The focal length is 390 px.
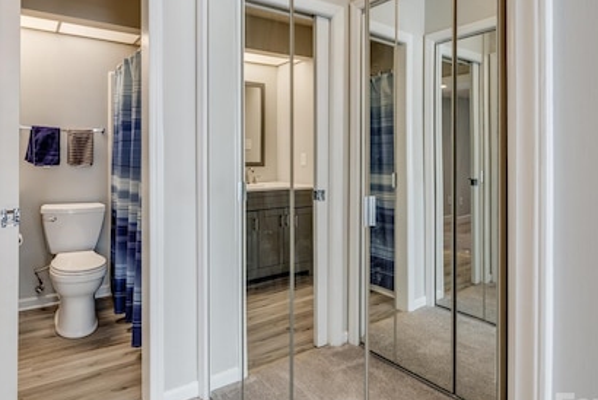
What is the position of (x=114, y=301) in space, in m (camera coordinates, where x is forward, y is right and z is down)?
(3.13, -1.56, 0.85)

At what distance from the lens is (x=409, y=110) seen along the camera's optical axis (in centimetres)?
122

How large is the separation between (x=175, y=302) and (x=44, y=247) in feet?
6.10

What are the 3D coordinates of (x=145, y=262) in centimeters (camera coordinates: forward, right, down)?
(193, -80, 32)

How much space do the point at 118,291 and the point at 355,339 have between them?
2.21m

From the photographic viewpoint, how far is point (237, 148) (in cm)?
188

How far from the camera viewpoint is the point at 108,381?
216 cm

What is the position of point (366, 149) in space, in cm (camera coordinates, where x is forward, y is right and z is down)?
(129, 21, -17)

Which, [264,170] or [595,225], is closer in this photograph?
[595,225]

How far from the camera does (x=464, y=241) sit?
1121mm

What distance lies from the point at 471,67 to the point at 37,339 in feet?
9.99

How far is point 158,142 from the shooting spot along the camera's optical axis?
185 centimetres

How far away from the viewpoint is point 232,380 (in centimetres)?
198

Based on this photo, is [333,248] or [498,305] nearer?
[498,305]

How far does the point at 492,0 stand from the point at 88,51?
3.33 metres

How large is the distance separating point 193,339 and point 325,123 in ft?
4.51

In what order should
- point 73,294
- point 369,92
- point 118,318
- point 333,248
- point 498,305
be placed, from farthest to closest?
1. point 118,318
2. point 73,294
3. point 333,248
4. point 369,92
5. point 498,305

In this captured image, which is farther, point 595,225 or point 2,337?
point 2,337

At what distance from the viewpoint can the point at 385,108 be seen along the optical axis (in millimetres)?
1244

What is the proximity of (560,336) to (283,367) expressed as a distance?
1.16 m

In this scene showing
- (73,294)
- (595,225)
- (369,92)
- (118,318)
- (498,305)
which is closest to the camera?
(595,225)

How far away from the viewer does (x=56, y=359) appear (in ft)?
7.67

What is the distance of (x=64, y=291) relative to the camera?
2.53 m
